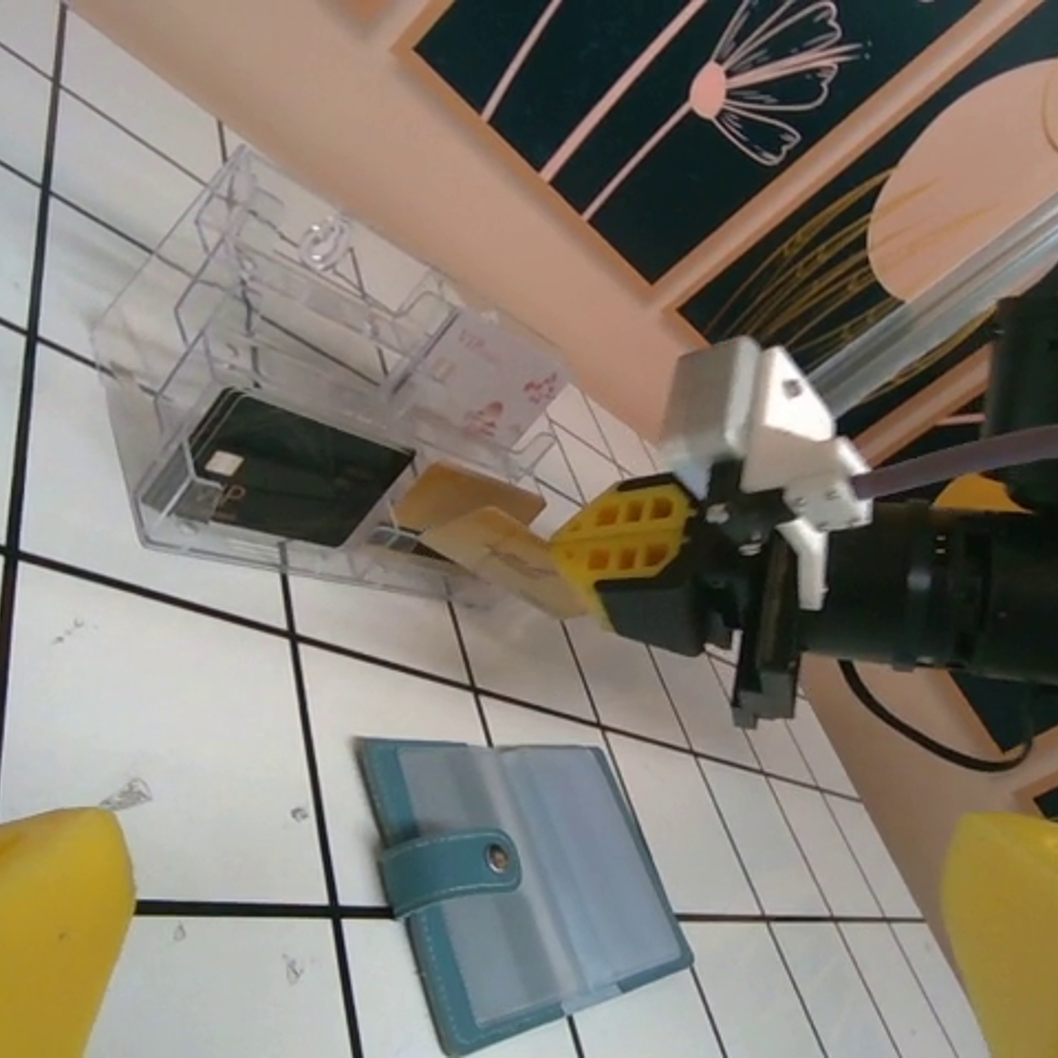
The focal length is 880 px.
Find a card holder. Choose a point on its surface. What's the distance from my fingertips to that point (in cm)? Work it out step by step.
Where the fingertips would meet: pixel (537, 851), depth ~ 9.4 cm
Card holder: pixel (521, 880), depth ~ 28.9 cm
Ahead = object depth - fingertip depth = 28.9 - 9.4 = 19.5 cm
Right of the fingertips ~ -0.3 cm
Down from the fingertips ~ 8.1 cm
Distance = sqrt(ahead**2 + right**2 + down**2) = sqrt(19.5**2 + (-0.3)**2 + 8.1**2) = 21.1 cm
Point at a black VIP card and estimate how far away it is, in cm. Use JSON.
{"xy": [300, 479], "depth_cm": 32.3}
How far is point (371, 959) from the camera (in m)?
0.259
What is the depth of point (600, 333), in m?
0.816
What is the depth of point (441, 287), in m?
0.687
